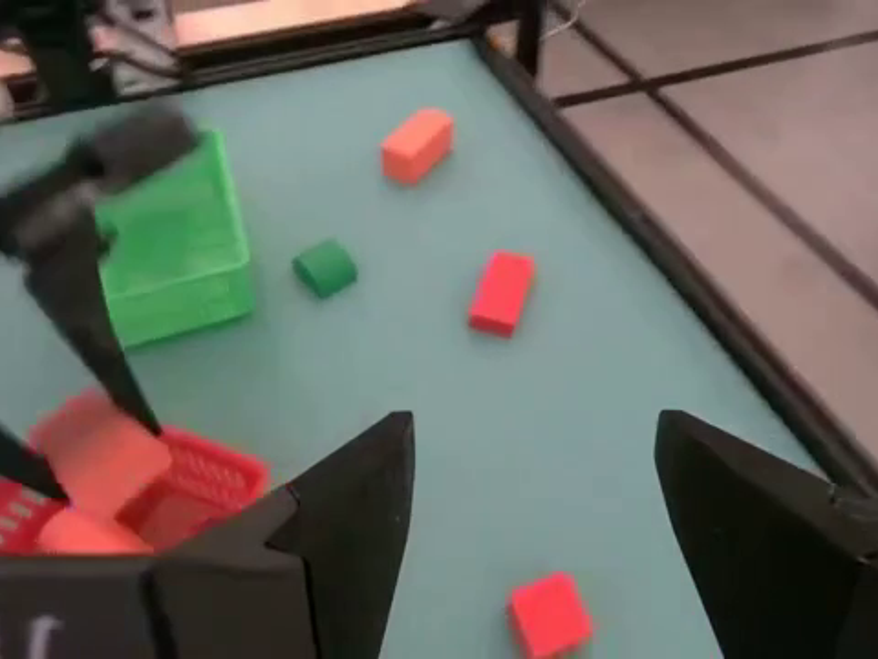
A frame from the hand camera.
Query: For the green bar block near (x=322, y=264), the stationary target, which direction must the red bar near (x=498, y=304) be moved horizontally in the image?
A) left
B) right
Result: A
Query: Express, in the camera's frame, the shift needed to bring the green bar block near (x=322, y=264) to the location of the salmon-pink rounded block near (x=416, y=145): left/right, up/down, forward/back.
A) 5.5 cm to the left, then 9.9 cm down, then 6.3 cm forward
B) 5.5 cm to the right, then 9.9 cm down, then 6.3 cm forward
C) 5.5 cm to the right, then 9.9 cm up, then 6.3 cm forward
D) 5.5 cm to the left, then 9.9 cm up, then 6.3 cm forward
Result: C
Query: Is the width of the salmon-pink rounded block near (x=416, y=145) smaller than 2.2 cm?
A) Yes
B) No
Result: B
Query: From what you can see on screen, is the red bar up or down from the salmon-pink rounded block near (x=416, y=145)?
A) up
B) down
Result: B
Query: if the fingers only open to 2 cm, is the green bar block near (x=322, y=264) narrow enough for them?
A) Yes
B) No
Result: B
Query: Is the width of the red bar under 2 cm?
A) Yes
B) No
Result: B
